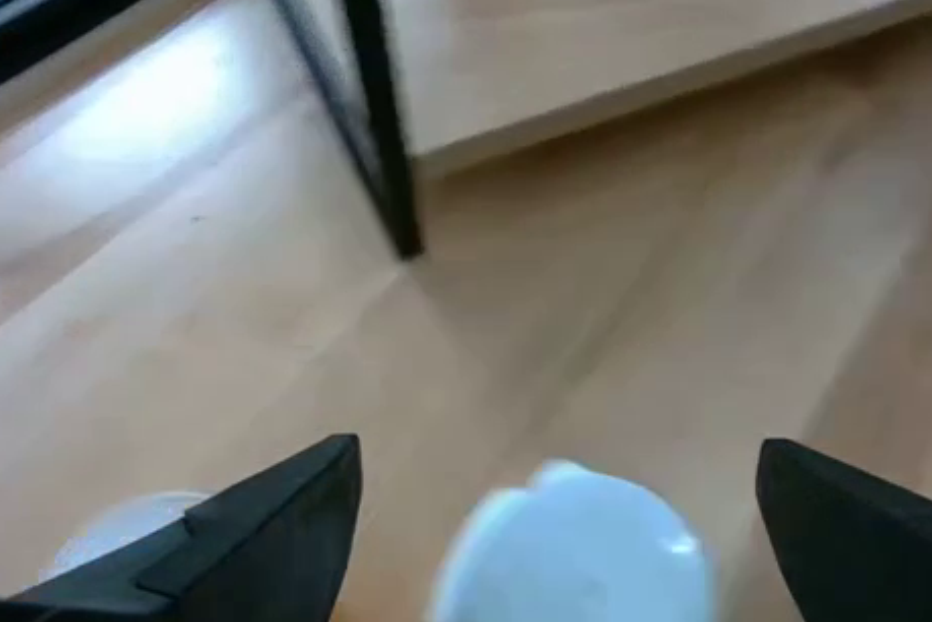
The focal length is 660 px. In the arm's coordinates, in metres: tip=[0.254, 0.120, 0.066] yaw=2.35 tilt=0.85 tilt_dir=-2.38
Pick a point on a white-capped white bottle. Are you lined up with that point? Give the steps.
White-capped white bottle: pixel (571, 582)
Spot straight below the gripper: (572, 478)
Error right in the image ≈ -0.001 m
Error up in the image ≈ -0.017 m
Image right, in the arm's axes = (cos(yaw), sin(yaw)) = (cos(2.35), sin(2.35)) = (-0.703, 0.711)
Image up, in the arm's axes = (-sin(yaw), cos(yaw)) = (-0.711, -0.703)
Move = error right * image right + error up * image up = -0.001 * (-0.703, 0.711) + (-0.017) * (-0.711, -0.703) = (0.013, 0.011) m
Target = tip + move = (0.254, 0.120) + (0.013, 0.011) = (0.267, 0.131) m
Distance to move = sqrt(0.013^2 + 0.011^2) = 0.017 m
Lined up (within 0.02 m)? 0.017 < 0.02, so yes
